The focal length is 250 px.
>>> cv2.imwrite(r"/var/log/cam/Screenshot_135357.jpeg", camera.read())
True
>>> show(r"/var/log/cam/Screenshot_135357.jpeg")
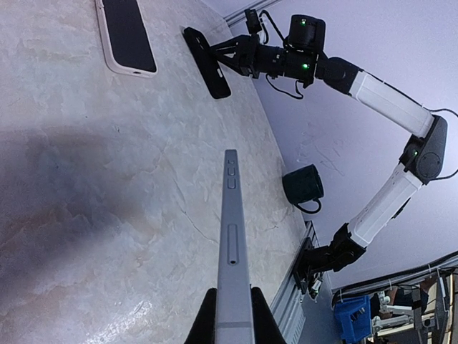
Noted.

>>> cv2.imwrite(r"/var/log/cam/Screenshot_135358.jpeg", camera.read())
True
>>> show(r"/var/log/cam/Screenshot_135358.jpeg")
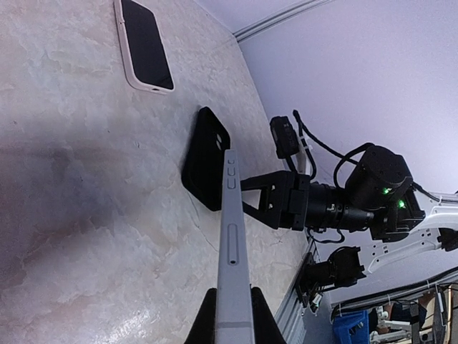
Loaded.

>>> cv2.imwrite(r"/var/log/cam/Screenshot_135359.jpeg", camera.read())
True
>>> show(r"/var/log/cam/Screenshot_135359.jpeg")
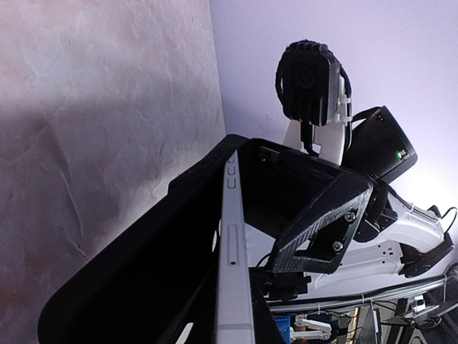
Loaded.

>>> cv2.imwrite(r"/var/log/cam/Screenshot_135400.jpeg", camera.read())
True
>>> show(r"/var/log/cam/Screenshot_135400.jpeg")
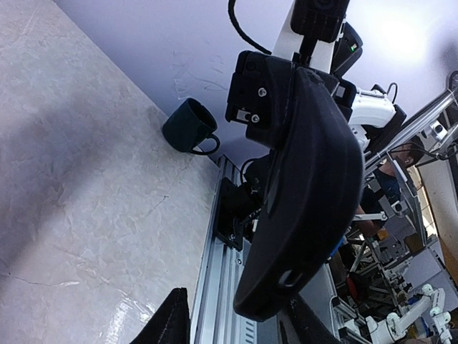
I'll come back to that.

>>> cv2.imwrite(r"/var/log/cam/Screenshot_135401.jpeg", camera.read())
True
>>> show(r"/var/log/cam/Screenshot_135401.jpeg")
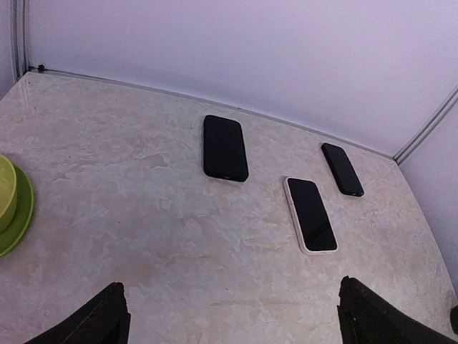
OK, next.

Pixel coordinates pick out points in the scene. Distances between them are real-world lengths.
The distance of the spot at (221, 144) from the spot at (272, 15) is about 27.9 cm.
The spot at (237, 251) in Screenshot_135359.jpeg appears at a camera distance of 6.6 cm.
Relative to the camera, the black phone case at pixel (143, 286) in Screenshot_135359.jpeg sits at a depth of 7.1 cm.
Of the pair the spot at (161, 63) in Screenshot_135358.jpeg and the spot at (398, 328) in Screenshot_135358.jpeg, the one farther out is the spot at (398, 328) in Screenshot_135358.jpeg.
